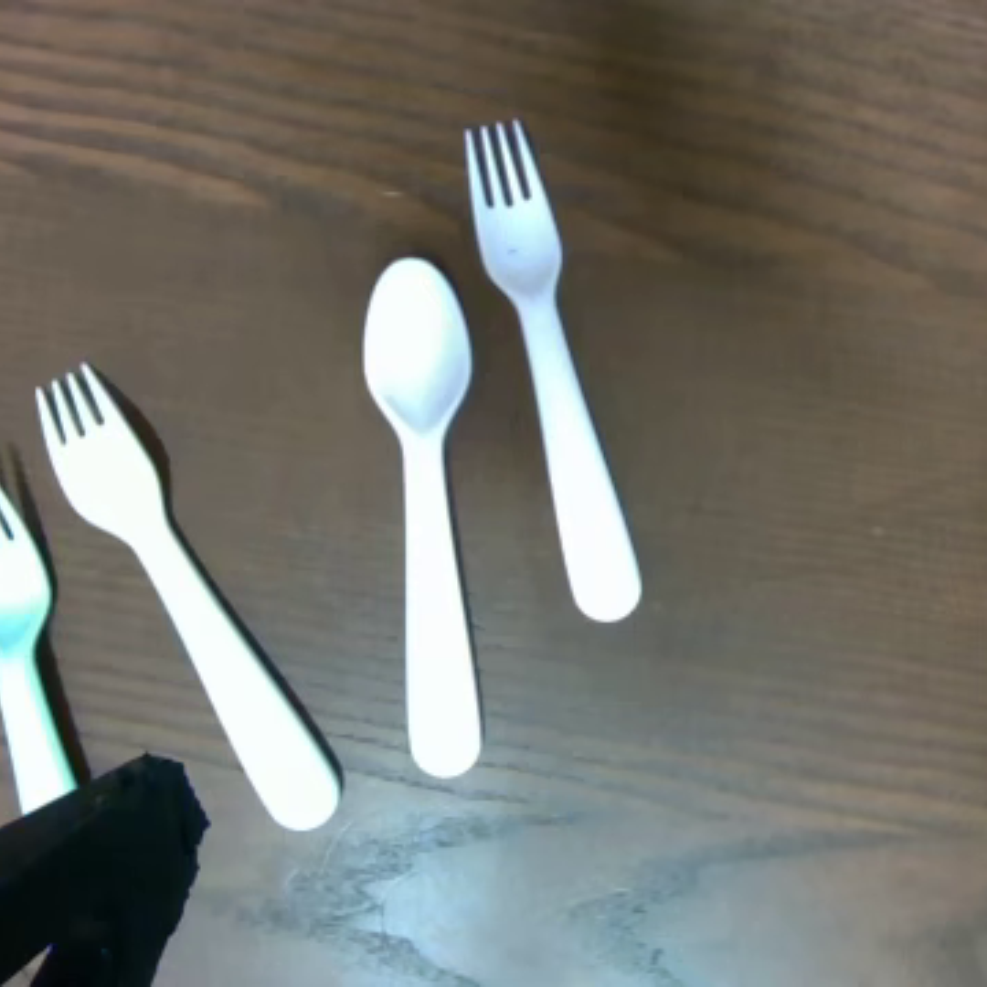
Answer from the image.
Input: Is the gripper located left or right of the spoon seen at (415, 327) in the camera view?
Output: right
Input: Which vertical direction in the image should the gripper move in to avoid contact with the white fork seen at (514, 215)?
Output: down
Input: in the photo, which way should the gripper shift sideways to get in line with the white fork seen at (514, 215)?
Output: left
